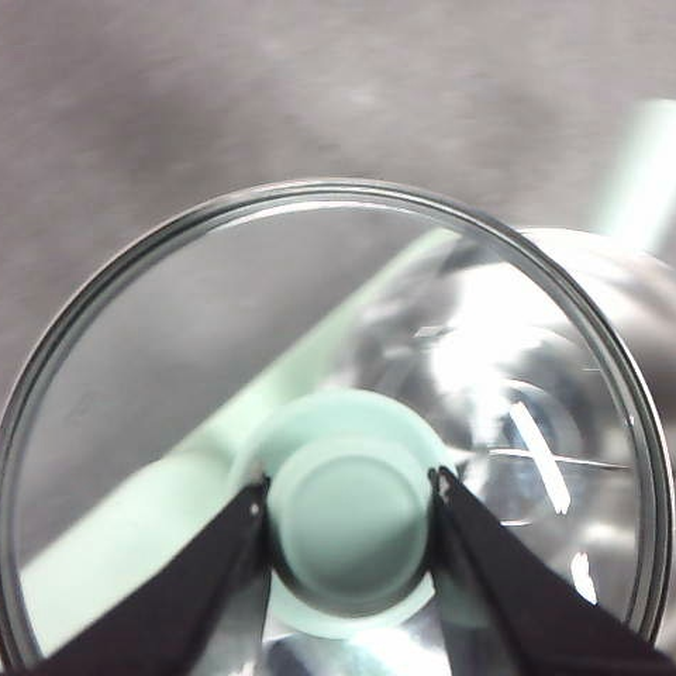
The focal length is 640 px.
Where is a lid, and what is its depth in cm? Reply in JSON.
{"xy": [233, 341], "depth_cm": 34.7}
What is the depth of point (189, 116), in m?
0.377
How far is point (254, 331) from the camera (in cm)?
34.8
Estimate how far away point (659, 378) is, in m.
0.215
